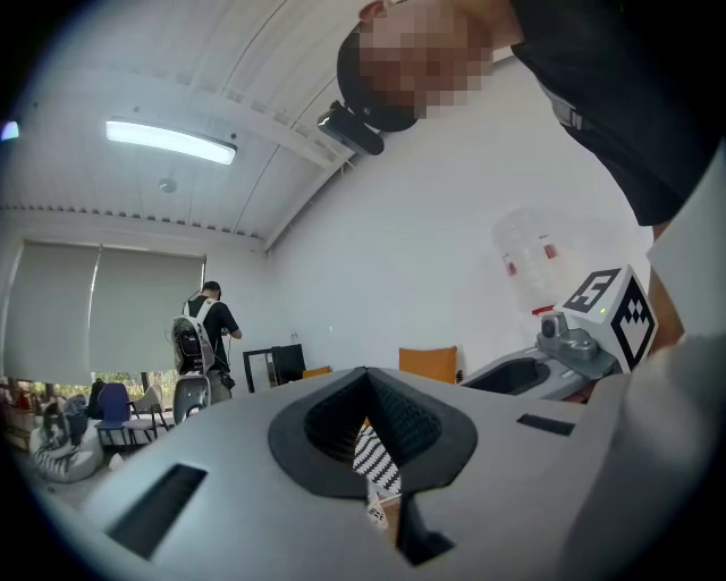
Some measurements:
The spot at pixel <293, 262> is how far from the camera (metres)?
Close to 2.423 m.
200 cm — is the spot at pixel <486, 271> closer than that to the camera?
Yes
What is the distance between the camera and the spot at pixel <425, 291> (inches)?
Somewhere near 47.2 in.
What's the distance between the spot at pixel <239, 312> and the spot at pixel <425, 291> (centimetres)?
About 271.0 cm.
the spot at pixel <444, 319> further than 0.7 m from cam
Yes
